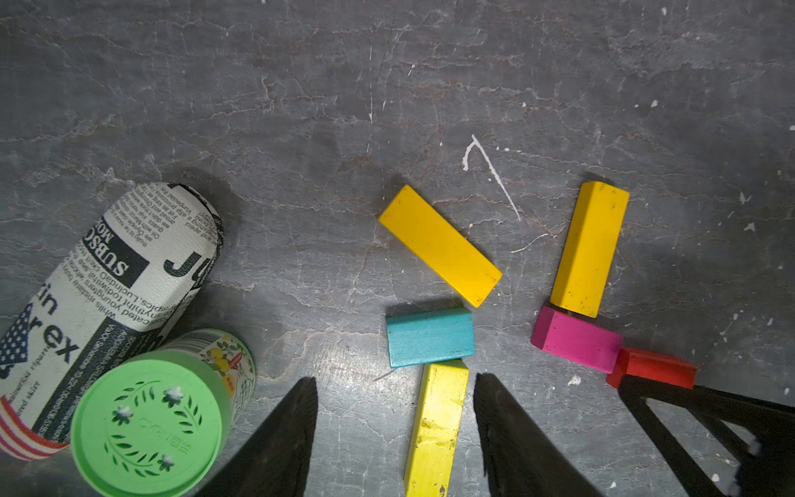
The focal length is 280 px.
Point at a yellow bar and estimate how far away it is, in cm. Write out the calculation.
Pixel: (439, 245)
Edge pixels: (391, 201), (490, 291)
Span in pixels = sqrt((490 - 391)^2 + (291 - 201)^2) = 134 px
Real span ≈ 9.1 cm
Depth = focal length * real span / span in pixels = 280 * 9.1 / 134 = 19.0 cm
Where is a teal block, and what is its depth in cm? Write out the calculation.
Pixel: (429, 338)
Edge pixels: (388, 343), (474, 330)
Span in pixels = sqrt((474 - 388)^2 + (343 - 330)^2) = 87 px
Real span ≈ 6.1 cm
Depth = focal length * real span / span in pixels = 280 * 6.1 / 87 = 19.6 cm
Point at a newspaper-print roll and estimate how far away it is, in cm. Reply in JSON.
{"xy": [108, 293], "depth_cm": 14.5}
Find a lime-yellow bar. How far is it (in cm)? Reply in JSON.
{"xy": [439, 425], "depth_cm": 19.5}
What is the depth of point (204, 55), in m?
0.184
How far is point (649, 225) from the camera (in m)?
0.226
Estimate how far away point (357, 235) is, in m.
0.199
